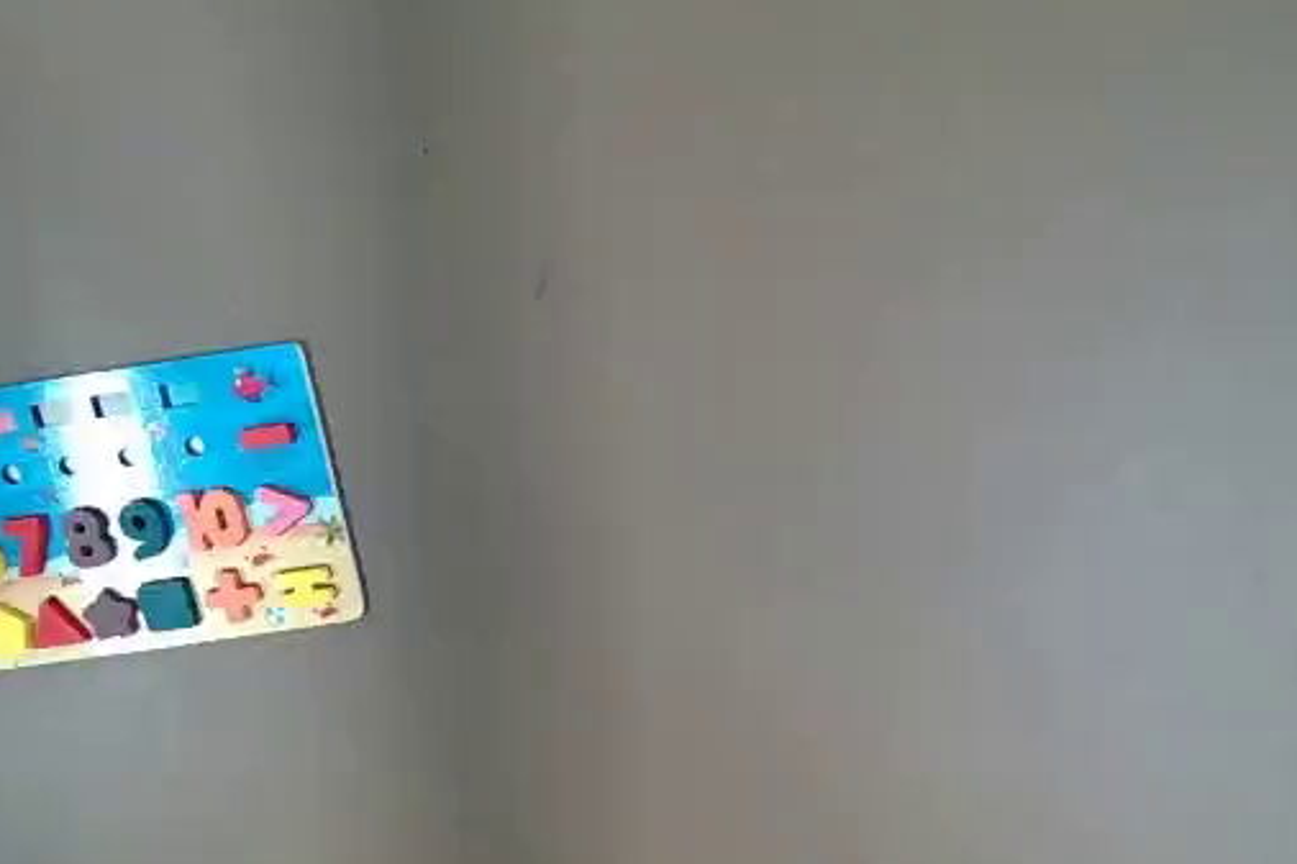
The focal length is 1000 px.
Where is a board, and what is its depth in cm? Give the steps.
Position in the image: (134, 508)
Edges: (83, 374), (121, 651)
Size in pixels = √((121 − 83)² + (651 − 374)²) = 280 px
Actual size ≈ 17.7 cm
Depth = focal length × actual size / size in pixels = 1000 × 17.7 / 280 = 63.2 cm
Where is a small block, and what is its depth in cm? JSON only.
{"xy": [167, 603], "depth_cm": 63.6}
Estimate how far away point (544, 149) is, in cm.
57.0
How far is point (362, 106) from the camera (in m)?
0.564
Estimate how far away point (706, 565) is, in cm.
63.2
